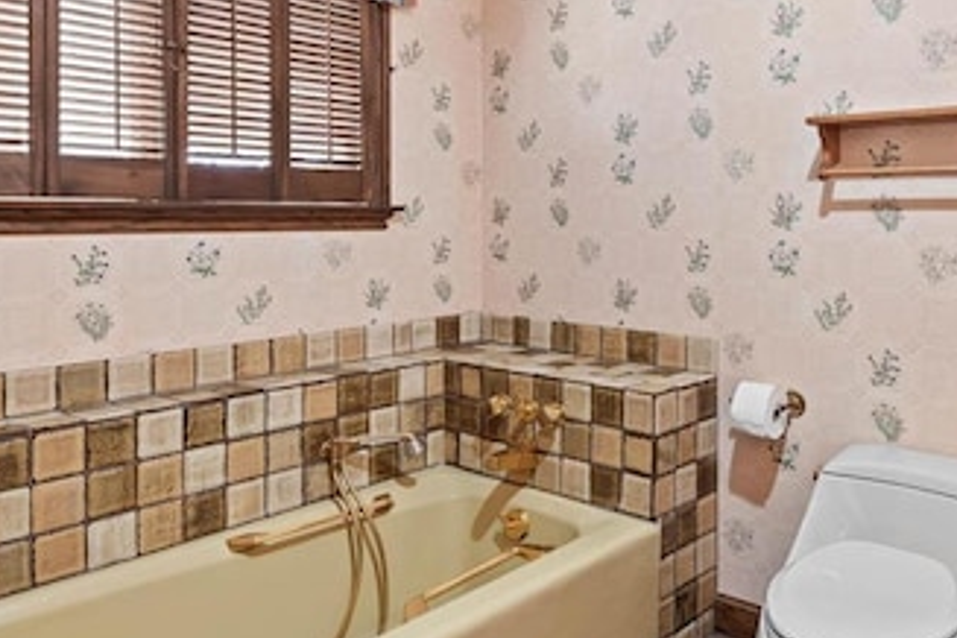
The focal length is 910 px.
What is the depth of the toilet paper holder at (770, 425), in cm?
236.7
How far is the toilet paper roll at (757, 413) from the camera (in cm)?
233.0
